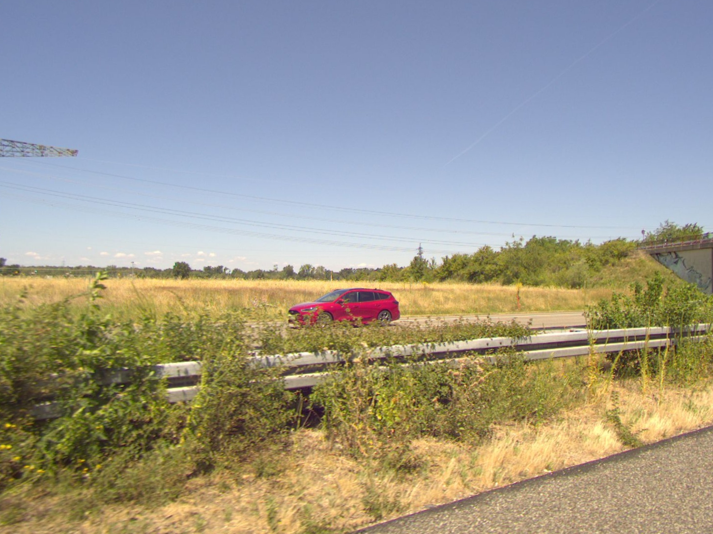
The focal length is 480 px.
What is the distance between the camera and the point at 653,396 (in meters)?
5.65

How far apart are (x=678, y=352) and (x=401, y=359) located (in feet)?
16.0

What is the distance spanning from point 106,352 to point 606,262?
69796mm

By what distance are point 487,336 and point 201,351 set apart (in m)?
3.27

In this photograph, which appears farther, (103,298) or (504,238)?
(504,238)

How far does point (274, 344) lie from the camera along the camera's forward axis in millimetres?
4342

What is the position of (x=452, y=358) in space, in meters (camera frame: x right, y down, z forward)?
(1.03, 0.95, 5.27)

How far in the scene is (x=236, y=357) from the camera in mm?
3775

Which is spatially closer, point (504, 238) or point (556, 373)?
point (556, 373)

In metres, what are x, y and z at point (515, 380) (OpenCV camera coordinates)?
(1.65, 1.14, 5.13)

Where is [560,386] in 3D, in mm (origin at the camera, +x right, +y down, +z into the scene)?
(2426, 1367, 5902)

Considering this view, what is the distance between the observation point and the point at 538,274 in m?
71.2

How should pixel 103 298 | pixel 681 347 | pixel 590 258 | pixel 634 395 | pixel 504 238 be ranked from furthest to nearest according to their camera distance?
pixel 504 238
pixel 590 258
pixel 103 298
pixel 681 347
pixel 634 395

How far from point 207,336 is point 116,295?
70.3 ft

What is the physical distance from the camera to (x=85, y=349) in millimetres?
3196

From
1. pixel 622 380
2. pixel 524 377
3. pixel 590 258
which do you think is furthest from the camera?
pixel 590 258

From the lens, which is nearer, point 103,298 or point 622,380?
point 622,380

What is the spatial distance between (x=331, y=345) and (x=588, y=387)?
352cm

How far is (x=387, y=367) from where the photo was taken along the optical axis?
4.41 metres

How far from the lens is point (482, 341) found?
5.60m

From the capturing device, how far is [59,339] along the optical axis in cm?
325

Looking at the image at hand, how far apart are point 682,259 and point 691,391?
204 feet

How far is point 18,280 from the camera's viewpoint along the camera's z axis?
84.8ft
